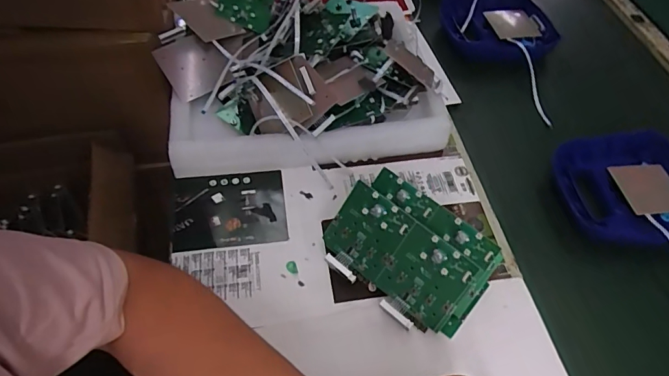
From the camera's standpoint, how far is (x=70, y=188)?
721 millimetres

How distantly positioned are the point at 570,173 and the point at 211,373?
0.48 meters

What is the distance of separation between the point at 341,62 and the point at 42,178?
50.3cm

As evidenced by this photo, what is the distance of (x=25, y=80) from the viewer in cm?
56.7

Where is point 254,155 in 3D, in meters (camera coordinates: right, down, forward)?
(-0.098, -0.040, 0.542)

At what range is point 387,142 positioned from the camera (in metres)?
0.57

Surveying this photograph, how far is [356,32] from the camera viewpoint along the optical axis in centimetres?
58.3

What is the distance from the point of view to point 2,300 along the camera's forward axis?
283mm

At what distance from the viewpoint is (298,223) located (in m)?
0.52

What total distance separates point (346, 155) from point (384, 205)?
0.13m

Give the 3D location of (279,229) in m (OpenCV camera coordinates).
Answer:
(-0.064, 0.048, 0.516)

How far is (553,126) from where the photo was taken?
63.9 centimetres

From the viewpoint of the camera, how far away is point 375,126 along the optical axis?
558mm

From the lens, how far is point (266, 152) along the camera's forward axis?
0.54m

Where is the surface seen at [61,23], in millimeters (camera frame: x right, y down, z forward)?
(-344, -207, 559)

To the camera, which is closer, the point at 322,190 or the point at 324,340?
the point at 324,340

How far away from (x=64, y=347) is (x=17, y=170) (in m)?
0.46

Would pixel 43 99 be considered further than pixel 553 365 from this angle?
Yes

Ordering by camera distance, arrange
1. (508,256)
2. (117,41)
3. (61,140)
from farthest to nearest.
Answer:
1. (61,140)
2. (117,41)
3. (508,256)

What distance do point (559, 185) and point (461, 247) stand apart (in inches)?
7.75

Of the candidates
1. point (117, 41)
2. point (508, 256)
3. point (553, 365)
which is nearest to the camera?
point (553, 365)

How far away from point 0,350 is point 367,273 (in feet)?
1.00

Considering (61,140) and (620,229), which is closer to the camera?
(620,229)
